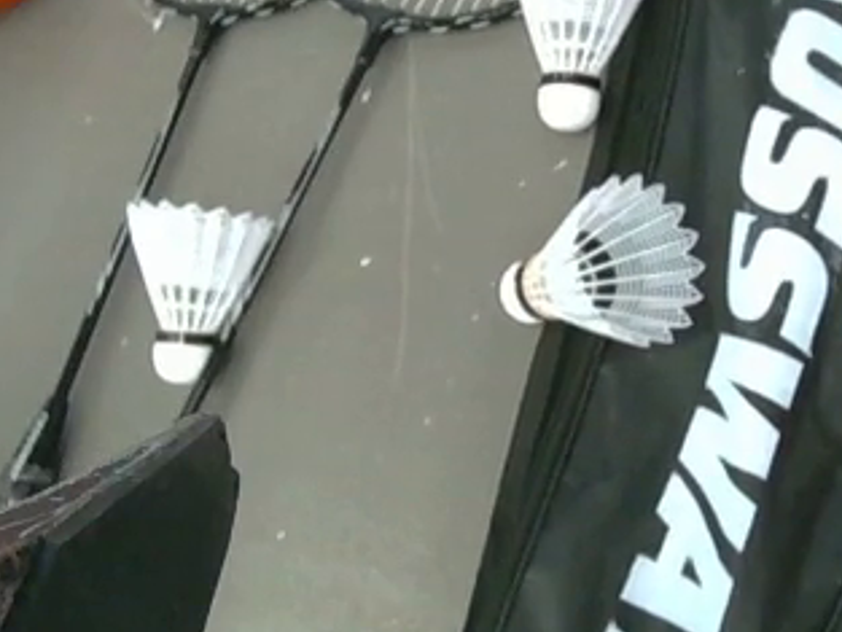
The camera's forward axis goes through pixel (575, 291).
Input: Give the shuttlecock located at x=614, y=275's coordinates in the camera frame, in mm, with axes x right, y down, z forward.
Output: [15, -6, 398]
